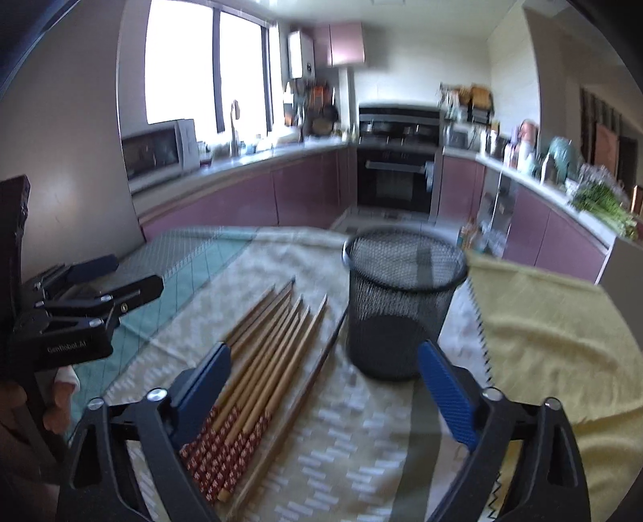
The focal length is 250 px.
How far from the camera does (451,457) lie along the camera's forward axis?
0.12m

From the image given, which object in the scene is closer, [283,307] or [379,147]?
[283,307]

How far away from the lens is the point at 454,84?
1.74m

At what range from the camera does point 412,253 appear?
18.6 cm

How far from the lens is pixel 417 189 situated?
212.2cm

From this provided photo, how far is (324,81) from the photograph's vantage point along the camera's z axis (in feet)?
7.12

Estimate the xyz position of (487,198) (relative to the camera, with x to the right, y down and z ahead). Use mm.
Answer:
(1301, -631, 1568)

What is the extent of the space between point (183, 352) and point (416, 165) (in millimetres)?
2330

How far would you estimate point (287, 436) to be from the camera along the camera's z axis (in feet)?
0.50

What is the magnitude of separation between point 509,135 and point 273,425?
252.9cm

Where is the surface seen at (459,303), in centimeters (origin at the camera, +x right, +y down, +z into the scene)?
(16.2, 3.0, 25.9)

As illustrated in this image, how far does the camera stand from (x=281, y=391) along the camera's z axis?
7.27 inches

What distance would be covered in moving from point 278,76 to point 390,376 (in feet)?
8.41

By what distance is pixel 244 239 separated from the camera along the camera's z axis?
16.86 inches

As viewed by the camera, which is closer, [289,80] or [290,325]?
[290,325]

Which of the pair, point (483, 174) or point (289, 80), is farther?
point (289, 80)

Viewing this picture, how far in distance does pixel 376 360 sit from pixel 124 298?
20.1cm
